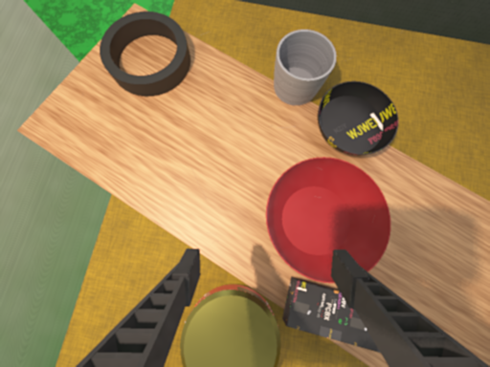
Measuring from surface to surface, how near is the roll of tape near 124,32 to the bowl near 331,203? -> 0.167 meters
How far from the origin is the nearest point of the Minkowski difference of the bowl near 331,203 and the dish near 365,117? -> 0.023 meters
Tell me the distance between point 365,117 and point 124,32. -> 0.302 meters
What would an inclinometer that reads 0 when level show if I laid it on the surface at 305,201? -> 0°
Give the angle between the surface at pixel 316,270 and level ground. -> 62°
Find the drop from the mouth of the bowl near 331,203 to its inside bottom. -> 0.037 meters
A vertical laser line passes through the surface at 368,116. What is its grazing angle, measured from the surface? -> 90°
